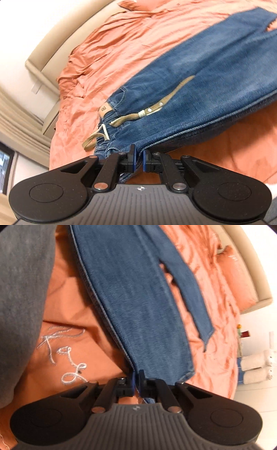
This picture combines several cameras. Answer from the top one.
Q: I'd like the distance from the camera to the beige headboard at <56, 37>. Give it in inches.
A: roughly 38.9 in
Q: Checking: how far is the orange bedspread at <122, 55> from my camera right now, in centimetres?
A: roughly 65.5 cm
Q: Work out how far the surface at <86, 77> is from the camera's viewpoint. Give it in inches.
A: roughly 31.9 in
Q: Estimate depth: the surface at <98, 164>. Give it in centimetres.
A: roughly 8.8 cm
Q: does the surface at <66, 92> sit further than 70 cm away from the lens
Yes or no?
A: yes
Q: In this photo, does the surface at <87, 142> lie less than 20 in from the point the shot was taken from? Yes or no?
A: yes
